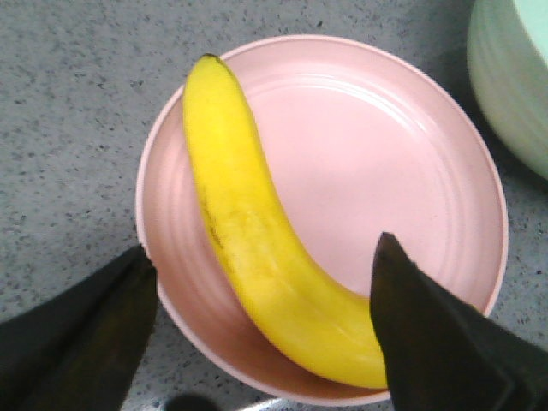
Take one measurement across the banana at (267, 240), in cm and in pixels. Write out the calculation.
Real span ≈ 15.5 cm
Edge pixels: (182, 96), (354, 385)
Apparent span = √((354 - 182)² + (385 - 96)²) = 336 px
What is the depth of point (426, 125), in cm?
25.1
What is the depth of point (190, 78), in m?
0.213
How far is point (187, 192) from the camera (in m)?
0.222
